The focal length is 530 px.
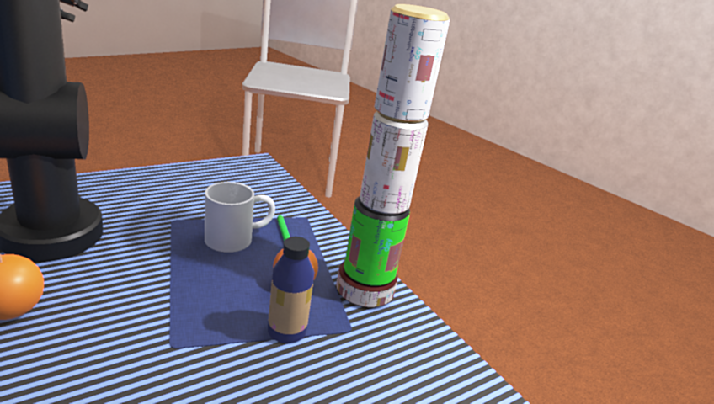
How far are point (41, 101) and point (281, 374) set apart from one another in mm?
439

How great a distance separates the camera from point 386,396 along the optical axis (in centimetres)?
60.4

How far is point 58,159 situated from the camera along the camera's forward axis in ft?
2.274

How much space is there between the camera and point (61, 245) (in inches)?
28.18

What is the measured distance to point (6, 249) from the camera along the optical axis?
2.334 feet

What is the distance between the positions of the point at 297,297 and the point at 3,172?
6.780 feet

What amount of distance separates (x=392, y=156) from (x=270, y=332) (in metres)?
0.262

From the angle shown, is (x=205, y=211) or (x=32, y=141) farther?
(x=205, y=211)

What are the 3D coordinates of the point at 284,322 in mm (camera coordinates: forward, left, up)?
(636, 87, -145)

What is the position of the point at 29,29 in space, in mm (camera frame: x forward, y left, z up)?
(615, 380, 199)

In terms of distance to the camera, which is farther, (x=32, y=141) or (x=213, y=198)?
(x=213, y=198)

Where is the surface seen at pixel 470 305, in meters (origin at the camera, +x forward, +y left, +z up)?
(1.845, -0.393, -0.358)

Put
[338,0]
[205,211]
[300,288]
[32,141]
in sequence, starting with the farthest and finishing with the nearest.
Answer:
[338,0]
[205,211]
[32,141]
[300,288]

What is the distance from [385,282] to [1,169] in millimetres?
2101

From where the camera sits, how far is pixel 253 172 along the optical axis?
1.051 meters

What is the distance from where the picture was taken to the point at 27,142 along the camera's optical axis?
653mm

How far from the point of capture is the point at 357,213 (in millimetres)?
684

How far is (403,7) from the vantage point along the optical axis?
0.586 metres

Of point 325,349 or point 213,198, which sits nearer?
point 325,349

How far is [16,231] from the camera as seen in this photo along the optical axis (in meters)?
0.712

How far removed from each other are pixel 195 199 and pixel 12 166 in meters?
0.295

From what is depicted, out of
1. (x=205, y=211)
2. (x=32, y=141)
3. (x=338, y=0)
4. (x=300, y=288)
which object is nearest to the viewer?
(x=300, y=288)

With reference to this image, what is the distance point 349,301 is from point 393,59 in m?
0.332
